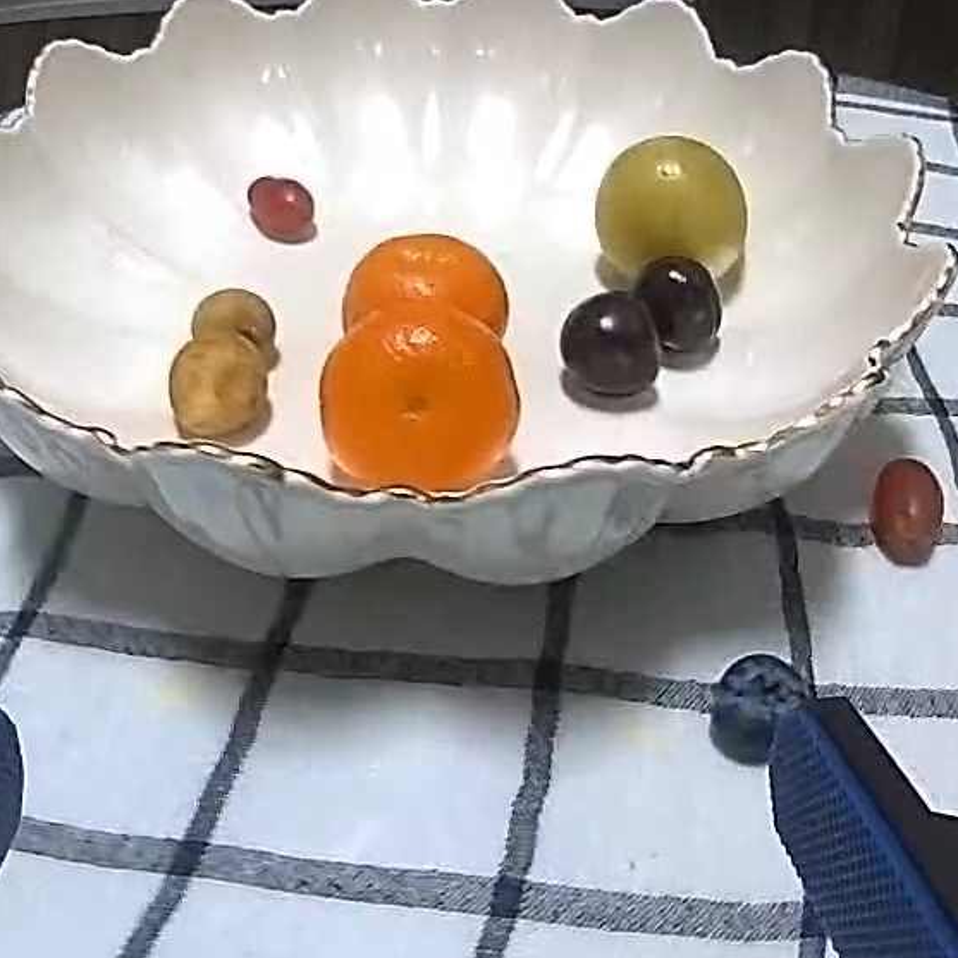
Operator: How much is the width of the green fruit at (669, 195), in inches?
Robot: 2 in
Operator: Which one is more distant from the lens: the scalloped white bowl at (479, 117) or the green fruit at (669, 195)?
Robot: the scalloped white bowl
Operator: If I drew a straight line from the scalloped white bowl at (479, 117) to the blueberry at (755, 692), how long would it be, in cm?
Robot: Around 25 cm.
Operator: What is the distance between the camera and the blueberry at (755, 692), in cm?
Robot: Somewhere near 20 cm.
